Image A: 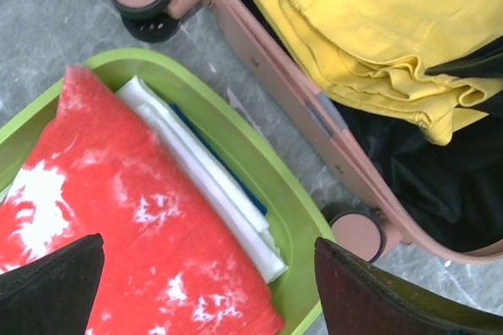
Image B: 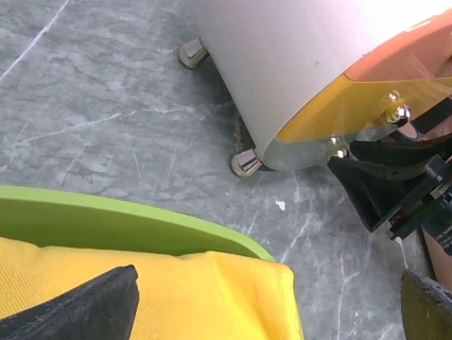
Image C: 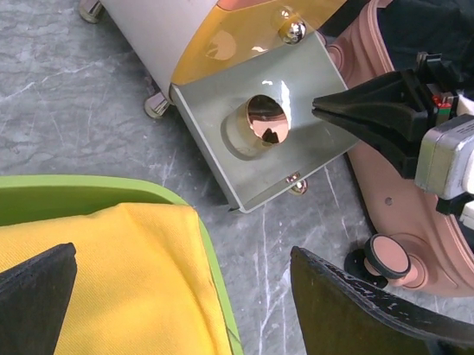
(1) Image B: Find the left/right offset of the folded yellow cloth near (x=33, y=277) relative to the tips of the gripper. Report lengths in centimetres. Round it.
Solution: Left: 12cm.
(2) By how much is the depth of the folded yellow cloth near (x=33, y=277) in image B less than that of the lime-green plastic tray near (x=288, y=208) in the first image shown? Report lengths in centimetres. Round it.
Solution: 11cm.
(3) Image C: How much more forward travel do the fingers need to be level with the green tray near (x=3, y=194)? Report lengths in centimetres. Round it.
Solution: Approximately 8cm.
